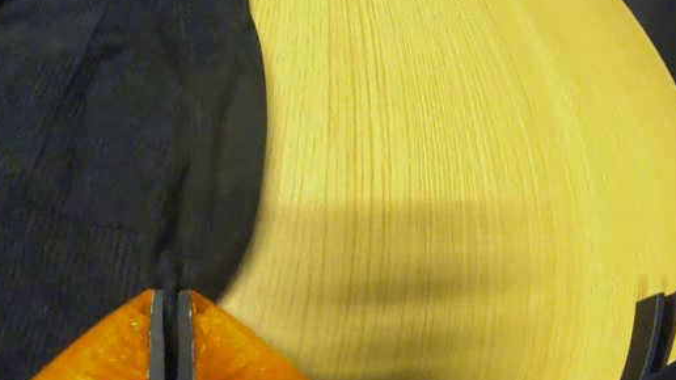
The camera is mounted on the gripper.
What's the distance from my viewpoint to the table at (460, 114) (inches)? 8.2 in
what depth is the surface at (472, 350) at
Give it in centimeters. 15.4 cm
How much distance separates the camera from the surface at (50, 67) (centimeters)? 14.3 cm
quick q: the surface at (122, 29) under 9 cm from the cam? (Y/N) N
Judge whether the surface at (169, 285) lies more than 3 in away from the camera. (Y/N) Y
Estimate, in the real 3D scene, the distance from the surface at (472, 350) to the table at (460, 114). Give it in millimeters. 121 mm
